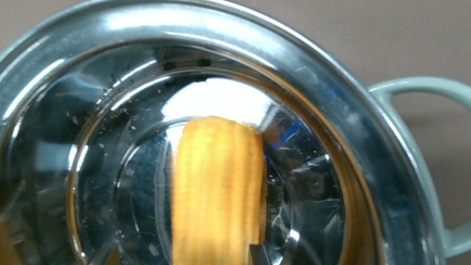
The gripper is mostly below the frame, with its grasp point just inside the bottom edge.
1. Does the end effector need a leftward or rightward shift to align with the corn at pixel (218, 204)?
Right.
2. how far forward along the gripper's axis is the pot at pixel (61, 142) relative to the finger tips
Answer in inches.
Roughly 2.7 inches.
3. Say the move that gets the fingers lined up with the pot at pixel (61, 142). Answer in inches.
3.2 inches left; 1.8 inches up.
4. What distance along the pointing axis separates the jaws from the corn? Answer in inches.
Roughly 1.2 inches.
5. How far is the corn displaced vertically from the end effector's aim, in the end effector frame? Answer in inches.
0.7 inches up.
